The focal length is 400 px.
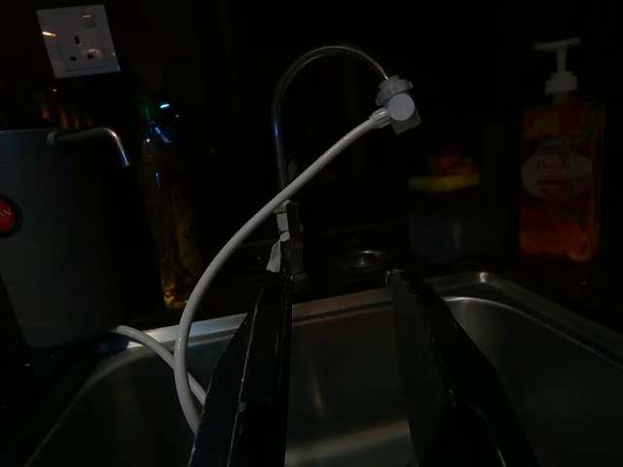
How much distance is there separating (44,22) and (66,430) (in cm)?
51.6

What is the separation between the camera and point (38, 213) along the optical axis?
0.43 metres

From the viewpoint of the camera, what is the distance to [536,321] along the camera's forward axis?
436mm

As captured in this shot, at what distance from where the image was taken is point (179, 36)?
559 mm

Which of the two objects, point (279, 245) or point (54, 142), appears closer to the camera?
point (54, 142)

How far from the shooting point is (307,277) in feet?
1.87

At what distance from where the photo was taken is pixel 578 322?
0.40 meters

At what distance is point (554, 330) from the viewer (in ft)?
1.36

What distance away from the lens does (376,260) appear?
1.918 feet

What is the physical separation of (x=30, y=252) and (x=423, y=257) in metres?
0.51

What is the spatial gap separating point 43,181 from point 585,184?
0.65 metres

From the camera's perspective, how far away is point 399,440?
1.658ft

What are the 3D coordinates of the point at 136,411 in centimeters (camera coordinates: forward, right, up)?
(45.2, -19.8, -21.2)

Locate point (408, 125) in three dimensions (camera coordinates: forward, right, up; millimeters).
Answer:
(478, 122, 124)

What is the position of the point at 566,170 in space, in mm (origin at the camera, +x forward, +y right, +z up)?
(506, 335, 73)

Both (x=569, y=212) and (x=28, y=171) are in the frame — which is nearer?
(x=28, y=171)

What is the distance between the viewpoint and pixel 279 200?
1.494ft

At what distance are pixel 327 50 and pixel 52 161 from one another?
1.108ft

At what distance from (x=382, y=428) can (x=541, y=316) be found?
0.808 feet

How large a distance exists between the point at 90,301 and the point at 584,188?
63.1cm
